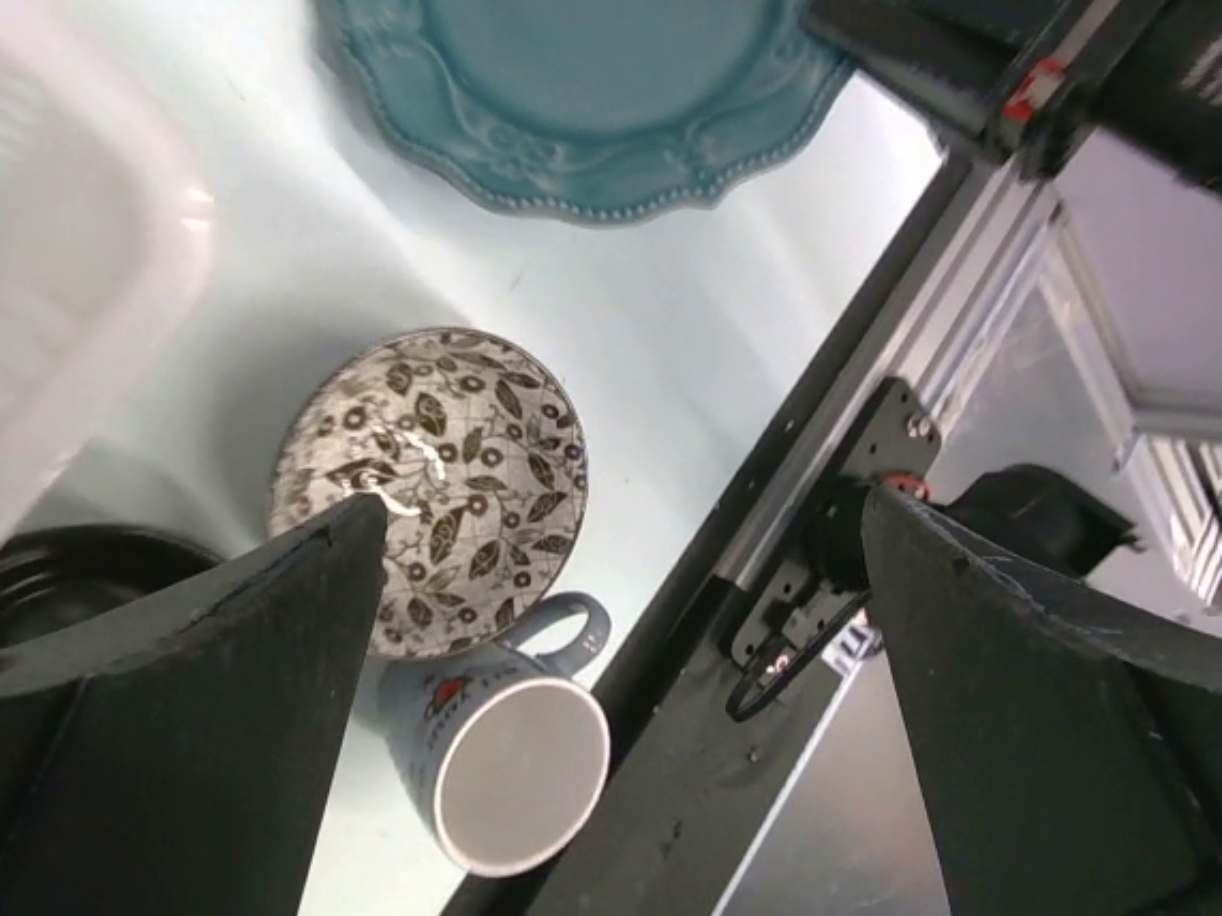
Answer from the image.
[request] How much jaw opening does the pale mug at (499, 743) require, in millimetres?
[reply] About 70 mm, judging by the image.
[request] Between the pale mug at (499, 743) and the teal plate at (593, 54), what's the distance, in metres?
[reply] About 0.254 m.
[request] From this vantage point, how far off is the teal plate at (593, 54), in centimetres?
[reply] Roughly 31.0 cm from the viewpoint.
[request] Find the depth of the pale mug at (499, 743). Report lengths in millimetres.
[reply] Estimated at 297 mm.
